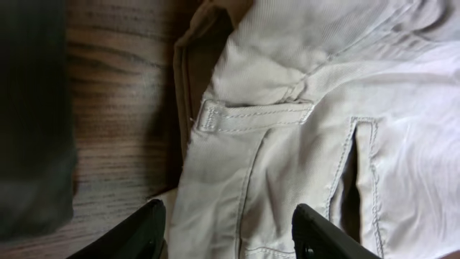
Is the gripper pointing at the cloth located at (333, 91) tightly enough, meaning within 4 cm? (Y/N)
N
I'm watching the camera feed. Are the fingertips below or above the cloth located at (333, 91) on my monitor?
below
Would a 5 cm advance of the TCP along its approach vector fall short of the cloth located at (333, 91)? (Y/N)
Y
